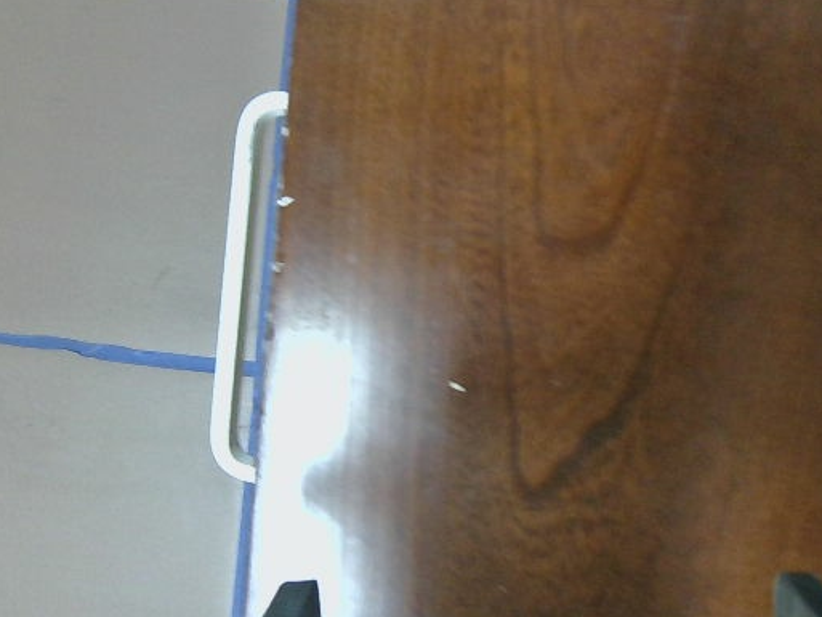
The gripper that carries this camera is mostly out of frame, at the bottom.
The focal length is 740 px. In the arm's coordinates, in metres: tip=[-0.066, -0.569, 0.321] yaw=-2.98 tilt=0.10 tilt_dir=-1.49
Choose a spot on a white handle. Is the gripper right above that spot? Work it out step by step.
White handle: pixel (268, 106)
Going straight down, the gripper lands at: (520, 481)
Gap right in the picture ≈ -0.102 m
Gap up in the picture ≈ 0.151 m
Picture right, in the arm's axes = (cos(yaw), sin(yaw)) = (cos(-2.98), sin(-2.98)) = (-0.987, -0.161)
Picture up, in the arm's axes = (-sin(yaw), cos(yaw)) = (0.161, -0.987)
Move = gap right · picture right + gap up · picture up = -0.102 · (-0.987, -0.161) + 0.151 · (0.161, -0.987) = (0.125, -0.133) m
Target = tip + move = (-0.066, -0.569) + (0.125, -0.133) = (0.059, -0.702) m
Length of the move = √(0.125² + (-0.133)²) = 0.183 m
Lined up (within 0.02 m)? 0.183 ≥ 0.02, so no
